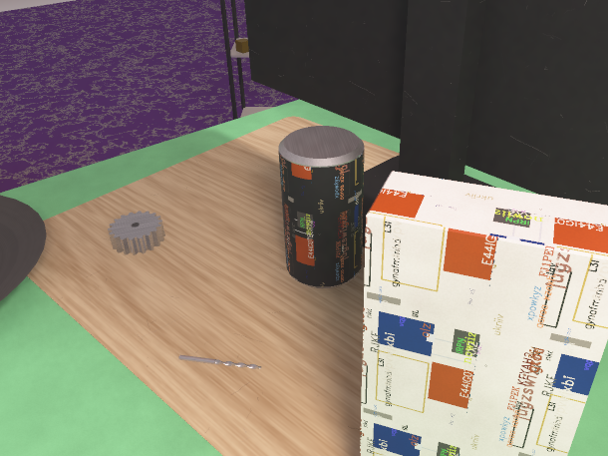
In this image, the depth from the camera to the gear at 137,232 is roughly 53 cm.
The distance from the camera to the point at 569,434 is 24 cm.
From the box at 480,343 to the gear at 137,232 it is 38 cm.
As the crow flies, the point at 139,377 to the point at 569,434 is 29 cm.
